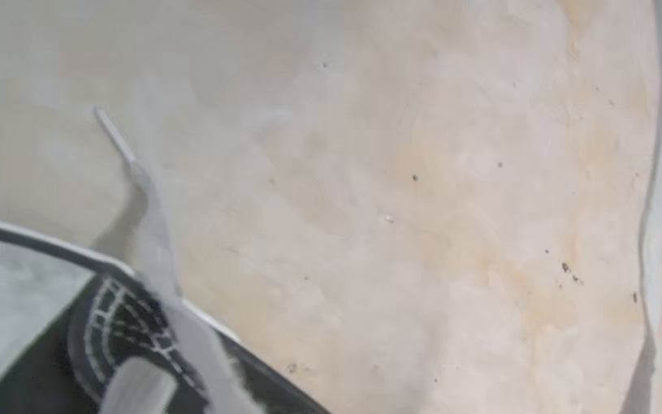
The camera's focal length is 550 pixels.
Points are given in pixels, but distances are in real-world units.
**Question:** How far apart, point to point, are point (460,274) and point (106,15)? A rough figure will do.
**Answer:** 13 centimetres

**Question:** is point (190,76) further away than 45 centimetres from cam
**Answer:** no

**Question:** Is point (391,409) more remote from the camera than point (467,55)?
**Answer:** no

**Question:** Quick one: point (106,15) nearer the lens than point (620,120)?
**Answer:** yes

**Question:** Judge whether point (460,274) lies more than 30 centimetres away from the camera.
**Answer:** no

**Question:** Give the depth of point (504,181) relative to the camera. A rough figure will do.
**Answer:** 21 centimetres

